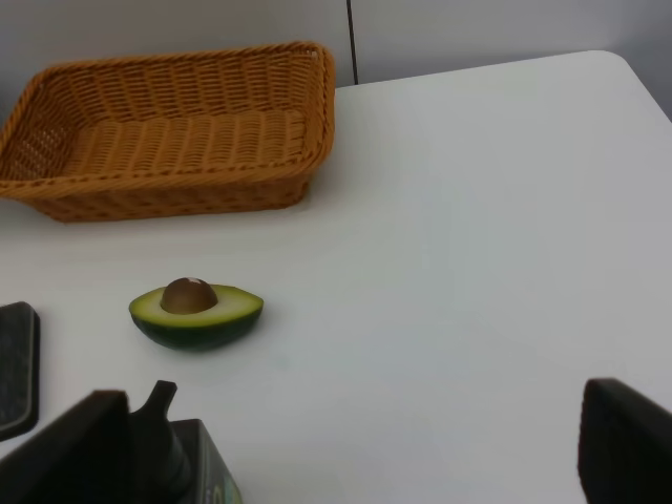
### how far sideways is the halved avocado from the tool tip
Answer in metres.
0.078 m to the left

### How far does the hand have to reach forward to get level with the halved avocado (metres)?
~0.284 m

